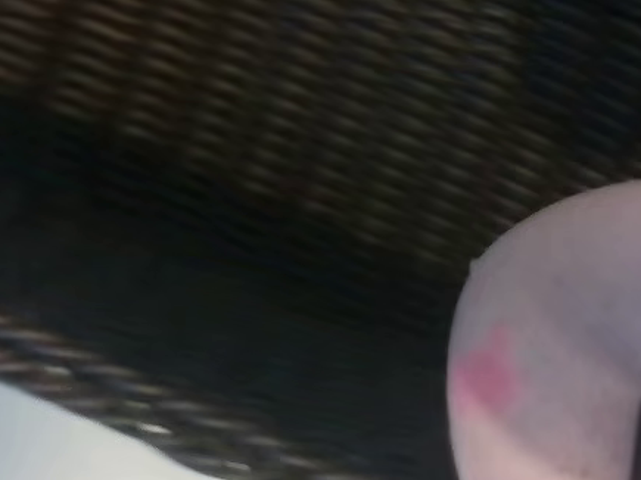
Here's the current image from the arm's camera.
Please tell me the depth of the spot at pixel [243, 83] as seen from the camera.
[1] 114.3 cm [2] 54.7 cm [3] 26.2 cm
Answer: 3
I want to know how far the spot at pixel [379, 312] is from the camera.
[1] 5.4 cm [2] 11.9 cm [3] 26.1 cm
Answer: 3
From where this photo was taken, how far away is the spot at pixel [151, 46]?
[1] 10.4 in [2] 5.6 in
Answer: 1
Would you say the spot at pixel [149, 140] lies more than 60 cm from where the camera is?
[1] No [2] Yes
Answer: 1
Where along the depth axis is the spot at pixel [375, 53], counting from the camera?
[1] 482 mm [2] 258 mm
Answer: 2
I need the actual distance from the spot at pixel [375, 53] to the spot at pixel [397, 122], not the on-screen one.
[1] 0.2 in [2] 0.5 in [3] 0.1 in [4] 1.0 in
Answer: 4
